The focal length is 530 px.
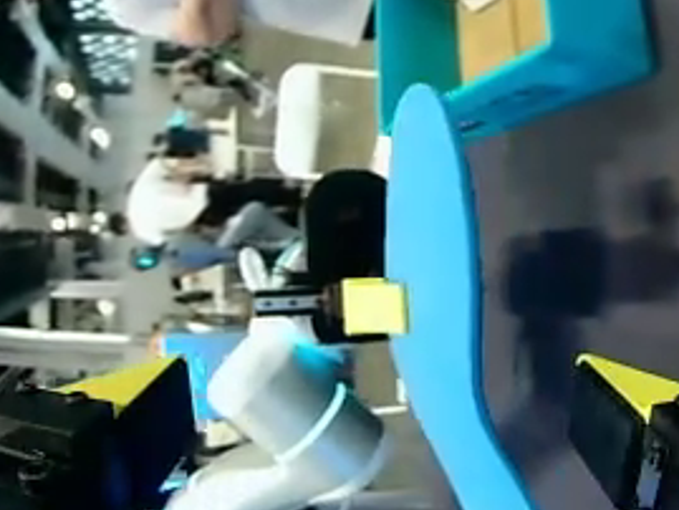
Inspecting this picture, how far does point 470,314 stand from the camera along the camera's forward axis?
184 mm

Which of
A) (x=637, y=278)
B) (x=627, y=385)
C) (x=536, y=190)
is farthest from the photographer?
(x=536, y=190)

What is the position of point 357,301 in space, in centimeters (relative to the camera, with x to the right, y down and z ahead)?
(0.8, 2.3, 25.5)

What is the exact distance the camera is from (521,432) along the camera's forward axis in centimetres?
66.0

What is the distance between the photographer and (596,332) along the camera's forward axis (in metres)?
0.525

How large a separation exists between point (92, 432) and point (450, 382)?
0.513ft

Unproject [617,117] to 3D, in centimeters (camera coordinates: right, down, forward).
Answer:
(28.5, -13.5, 47.9)

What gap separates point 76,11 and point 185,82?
6.773 ft

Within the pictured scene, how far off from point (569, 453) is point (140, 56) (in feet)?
23.092

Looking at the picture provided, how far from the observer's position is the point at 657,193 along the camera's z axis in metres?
0.436

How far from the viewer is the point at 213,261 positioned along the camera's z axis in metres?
3.603

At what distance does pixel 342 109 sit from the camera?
3.416 meters

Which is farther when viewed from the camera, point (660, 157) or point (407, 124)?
point (660, 157)

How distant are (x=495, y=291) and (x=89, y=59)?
23.198 feet

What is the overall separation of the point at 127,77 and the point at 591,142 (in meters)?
6.977

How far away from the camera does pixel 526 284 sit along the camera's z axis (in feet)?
2.117

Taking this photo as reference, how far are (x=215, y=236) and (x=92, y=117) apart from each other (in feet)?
12.978

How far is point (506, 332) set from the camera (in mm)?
692

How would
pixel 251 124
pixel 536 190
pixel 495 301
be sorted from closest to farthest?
1. pixel 536 190
2. pixel 495 301
3. pixel 251 124

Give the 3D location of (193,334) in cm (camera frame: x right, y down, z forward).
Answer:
(-90.7, 51.0, 320.4)

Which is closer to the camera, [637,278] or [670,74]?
[670,74]

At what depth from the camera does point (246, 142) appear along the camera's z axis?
479.3 cm
